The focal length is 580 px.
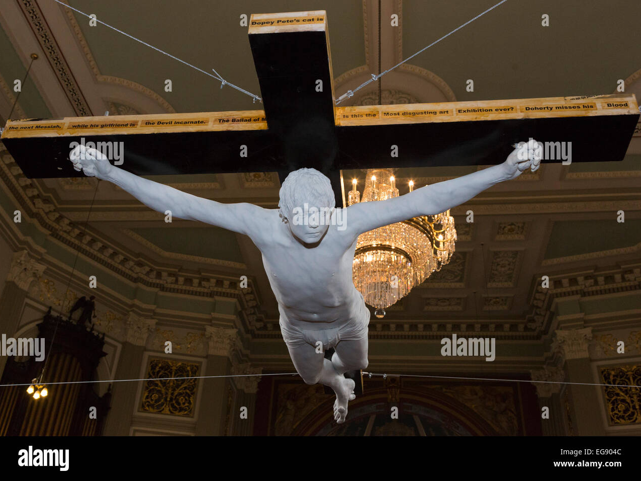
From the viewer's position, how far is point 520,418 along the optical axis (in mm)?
9582

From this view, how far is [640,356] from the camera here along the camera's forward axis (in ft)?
26.9

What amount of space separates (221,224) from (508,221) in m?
6.62

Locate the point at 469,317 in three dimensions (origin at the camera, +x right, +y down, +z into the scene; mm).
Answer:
(2587, 1337, 10128)

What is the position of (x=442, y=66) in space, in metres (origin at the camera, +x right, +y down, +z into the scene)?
(1.30, -1.86, 6.23)

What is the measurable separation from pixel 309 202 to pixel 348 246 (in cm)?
25

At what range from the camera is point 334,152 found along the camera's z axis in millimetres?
2088

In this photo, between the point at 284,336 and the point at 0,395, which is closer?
the point at 284,336

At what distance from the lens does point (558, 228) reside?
8317 mm

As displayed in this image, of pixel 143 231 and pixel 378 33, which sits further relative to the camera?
pixel 143 231

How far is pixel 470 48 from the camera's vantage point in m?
6.01

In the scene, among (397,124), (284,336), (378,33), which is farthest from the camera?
(378,33)

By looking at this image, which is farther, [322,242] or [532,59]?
[532,59]

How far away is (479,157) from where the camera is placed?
6.87ft

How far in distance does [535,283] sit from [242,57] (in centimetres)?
581

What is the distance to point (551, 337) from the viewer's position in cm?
940

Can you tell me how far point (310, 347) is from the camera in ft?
7.71

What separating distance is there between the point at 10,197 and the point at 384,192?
4497 millimetres

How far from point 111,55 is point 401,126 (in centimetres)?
517

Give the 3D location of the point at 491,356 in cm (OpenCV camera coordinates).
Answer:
(278, 188, 946)

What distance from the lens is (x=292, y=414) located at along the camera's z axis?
991cm

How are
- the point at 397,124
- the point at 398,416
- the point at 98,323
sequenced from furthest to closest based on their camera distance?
the point at 398,416 → the point at 98,323 → the point at 397,124

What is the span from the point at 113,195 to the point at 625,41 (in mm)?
6337
